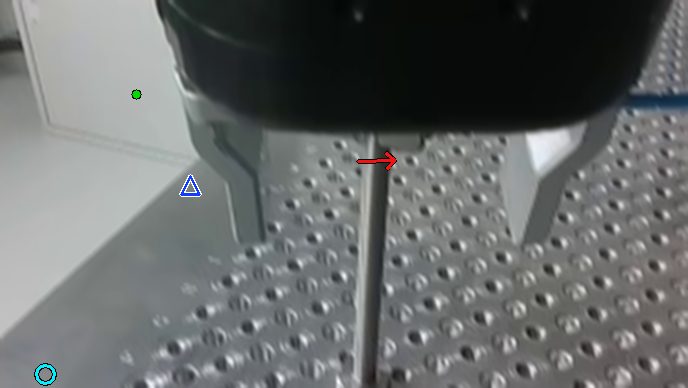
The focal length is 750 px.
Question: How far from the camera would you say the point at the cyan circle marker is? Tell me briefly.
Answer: Estimated at 263 millimetres.

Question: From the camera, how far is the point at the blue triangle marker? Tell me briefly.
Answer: 364 millimetres from the camera.

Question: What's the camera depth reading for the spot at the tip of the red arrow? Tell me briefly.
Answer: It's roughly 388 millimetres from the lens.

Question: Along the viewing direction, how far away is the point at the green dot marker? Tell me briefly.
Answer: Somewhere near 1583 millimetres.

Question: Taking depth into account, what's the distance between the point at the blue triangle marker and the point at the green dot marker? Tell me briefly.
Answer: It's about 1290 millimetres.

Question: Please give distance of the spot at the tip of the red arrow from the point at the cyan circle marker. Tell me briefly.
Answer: It's about 198 millimetres.

